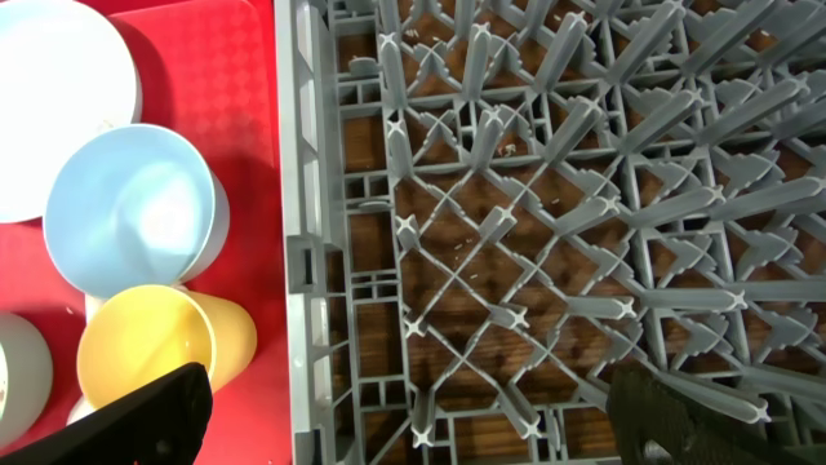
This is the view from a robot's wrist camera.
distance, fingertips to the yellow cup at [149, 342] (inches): 10
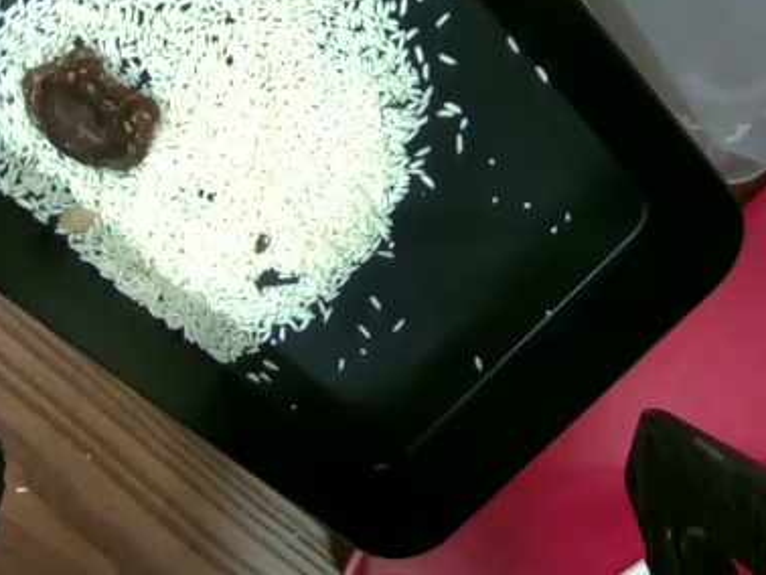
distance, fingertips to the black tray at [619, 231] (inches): 8
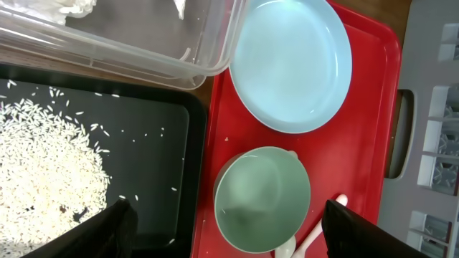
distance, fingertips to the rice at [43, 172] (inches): 9
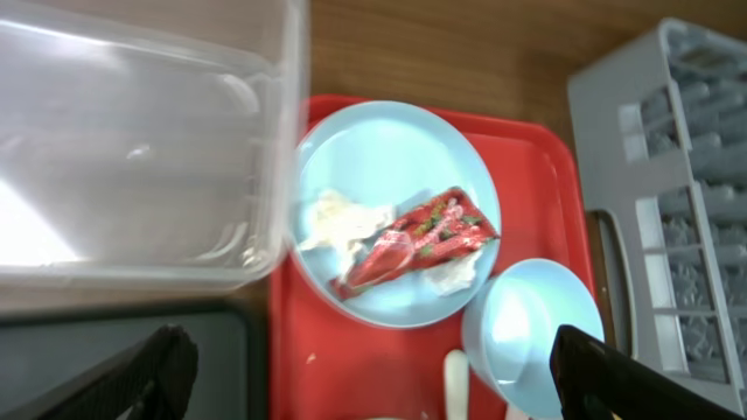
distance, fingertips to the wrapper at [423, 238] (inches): 8
